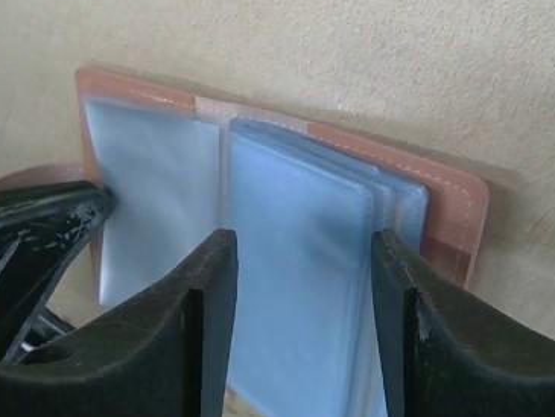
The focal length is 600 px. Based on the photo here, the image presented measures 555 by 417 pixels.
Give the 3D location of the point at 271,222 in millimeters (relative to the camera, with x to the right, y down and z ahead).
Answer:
(-2, 4, 174)

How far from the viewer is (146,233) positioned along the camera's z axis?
227 mm

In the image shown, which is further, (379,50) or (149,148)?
(149,148)

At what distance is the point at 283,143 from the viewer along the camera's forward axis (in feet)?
0.568

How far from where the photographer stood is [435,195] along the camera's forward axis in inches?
6.32

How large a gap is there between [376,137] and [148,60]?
8.8 cm

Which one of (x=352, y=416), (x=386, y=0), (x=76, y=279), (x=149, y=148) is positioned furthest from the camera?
(x=76, y=279)

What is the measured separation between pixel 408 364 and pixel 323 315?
0.074m

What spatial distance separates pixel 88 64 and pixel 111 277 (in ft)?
0.277

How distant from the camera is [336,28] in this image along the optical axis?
6.54 inches

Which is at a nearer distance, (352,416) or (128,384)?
(128,384)

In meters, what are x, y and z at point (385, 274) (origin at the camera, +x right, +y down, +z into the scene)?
(0.022, 0.014, 0.123)

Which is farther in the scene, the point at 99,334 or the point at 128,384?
the point at 99,334

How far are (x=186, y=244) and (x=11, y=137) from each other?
4.33 inches

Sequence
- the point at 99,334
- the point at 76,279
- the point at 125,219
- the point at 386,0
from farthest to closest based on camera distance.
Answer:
1. the point at 76,279
2. the point at 125,219
3. the point at 386,0
4. the point at 99,334

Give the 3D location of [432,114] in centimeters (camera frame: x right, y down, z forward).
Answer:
(4.2, -2.5, 15.9)

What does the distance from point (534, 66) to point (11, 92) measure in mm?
212

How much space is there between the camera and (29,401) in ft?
0.154

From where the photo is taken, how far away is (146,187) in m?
0.218

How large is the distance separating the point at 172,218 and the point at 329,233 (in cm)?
7.7

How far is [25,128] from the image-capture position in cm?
26.1

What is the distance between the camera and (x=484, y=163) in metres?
0.156

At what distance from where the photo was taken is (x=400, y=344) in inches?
4.03
